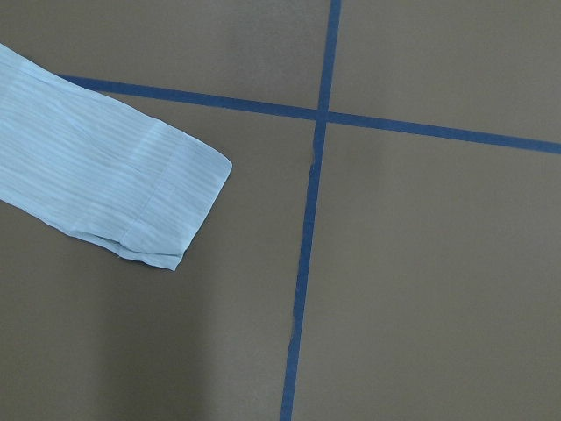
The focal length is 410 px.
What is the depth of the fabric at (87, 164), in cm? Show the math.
True span ≈ 12.2 cm
Endpoints: (57, 228), (118, 102)
Span in pixels = √((118 - 57)² + (228 - 102)²) = 140 px
Depth = focal length × true span / span in pixels = 410 × 12.2 / 140 = 35.7 cm
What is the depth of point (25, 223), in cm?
35.0
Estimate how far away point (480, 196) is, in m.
0.378
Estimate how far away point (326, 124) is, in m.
0.370
